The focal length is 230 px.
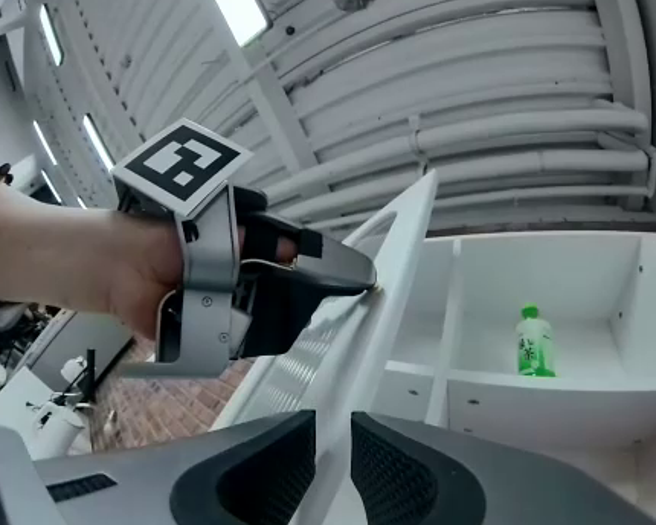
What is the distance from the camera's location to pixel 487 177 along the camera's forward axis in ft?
2.70

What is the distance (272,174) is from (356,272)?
186.5 cm

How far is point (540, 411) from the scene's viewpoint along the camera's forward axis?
17.9cm

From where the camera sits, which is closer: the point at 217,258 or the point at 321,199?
the point at 217,258

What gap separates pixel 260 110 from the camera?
130.1cm

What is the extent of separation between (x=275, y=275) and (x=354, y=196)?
1.10 metres

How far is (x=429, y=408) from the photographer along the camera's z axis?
194 millimetres

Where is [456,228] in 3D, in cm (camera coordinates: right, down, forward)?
(63.0, -18.3, 105.0)

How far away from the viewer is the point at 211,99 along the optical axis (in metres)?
1.57

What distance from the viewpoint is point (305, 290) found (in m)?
0.18

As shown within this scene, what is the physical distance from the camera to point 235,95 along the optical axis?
147.5 cm

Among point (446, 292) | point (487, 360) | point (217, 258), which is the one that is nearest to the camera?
point (217, 258)

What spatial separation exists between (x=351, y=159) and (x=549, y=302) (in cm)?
97.1

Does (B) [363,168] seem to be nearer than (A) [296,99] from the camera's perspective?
Yes

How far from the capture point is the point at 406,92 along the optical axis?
1.10m

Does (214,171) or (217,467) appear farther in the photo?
(214,171)

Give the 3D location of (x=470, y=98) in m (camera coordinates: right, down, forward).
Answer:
(0.710, -0.871, 0.966)

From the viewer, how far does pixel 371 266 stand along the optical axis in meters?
0.18

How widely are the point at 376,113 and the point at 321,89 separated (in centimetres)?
37.1

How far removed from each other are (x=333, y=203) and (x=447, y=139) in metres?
0.65

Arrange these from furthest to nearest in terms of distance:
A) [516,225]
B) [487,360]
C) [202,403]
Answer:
1. [516,225]
2. [202,403]
3. [487,360]

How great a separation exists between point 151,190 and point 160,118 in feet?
8.95

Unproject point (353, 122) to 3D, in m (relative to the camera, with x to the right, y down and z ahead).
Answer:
(0.145, -0.855, 1.324)
